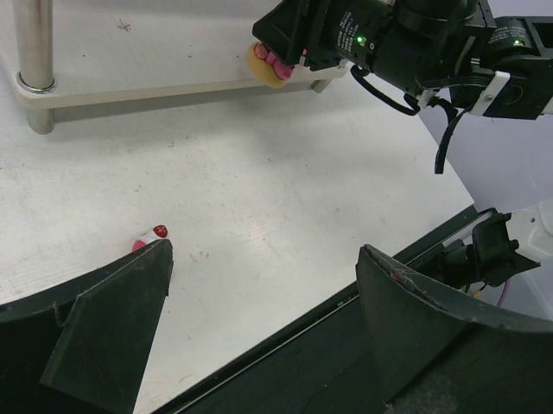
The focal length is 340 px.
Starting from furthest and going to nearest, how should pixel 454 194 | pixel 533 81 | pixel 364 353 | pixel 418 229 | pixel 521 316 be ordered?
pixel 454 194
pixel 418 229
pixel 364 353
pixel 533 81
pixel 521 316

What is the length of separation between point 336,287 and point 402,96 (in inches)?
21.75

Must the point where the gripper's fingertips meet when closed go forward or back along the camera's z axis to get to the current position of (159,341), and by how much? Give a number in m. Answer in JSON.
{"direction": "forward", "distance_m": 0.180}

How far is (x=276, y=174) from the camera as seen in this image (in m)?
0.498

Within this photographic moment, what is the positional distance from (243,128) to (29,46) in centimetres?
27.9

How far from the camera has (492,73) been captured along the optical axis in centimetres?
26.0

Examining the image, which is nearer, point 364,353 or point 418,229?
point 364,353

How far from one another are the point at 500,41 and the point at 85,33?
1.296 ft

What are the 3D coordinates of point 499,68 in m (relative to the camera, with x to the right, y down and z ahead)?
(0.175, -0.111, 0.261)

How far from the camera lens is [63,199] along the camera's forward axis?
1.113ft

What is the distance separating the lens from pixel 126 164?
38.9 cm

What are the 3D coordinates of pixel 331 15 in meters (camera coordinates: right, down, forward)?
(0.052, -0.178, 0.308)

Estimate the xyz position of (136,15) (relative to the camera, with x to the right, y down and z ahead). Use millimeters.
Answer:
(-166, -235, 405)

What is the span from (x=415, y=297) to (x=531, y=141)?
2.630 feet

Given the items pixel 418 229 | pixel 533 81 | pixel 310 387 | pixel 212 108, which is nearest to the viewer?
pixel 533 81

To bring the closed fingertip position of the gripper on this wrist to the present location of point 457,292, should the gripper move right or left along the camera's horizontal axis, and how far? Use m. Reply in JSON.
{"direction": "right", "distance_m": 0.055}

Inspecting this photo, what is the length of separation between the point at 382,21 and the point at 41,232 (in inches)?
14.24

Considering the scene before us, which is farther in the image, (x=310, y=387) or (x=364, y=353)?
(x=364, y=353)

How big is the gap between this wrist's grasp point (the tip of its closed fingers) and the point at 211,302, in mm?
245

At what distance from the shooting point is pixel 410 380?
0.297ft

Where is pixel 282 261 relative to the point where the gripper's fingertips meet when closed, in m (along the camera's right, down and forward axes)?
(0.016, 0.049, 0.291)

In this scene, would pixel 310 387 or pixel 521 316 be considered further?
pixel 310 387

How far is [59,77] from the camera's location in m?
0.321

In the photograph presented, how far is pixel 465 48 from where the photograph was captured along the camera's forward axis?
0.264 meters

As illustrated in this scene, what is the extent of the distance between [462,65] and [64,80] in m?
0.359

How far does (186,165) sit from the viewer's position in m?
0.428

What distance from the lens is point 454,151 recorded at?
0.814 metres
